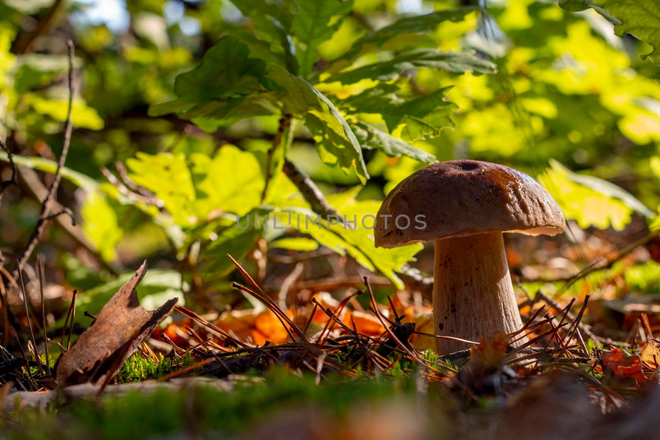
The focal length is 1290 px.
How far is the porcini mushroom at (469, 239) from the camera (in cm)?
64.2
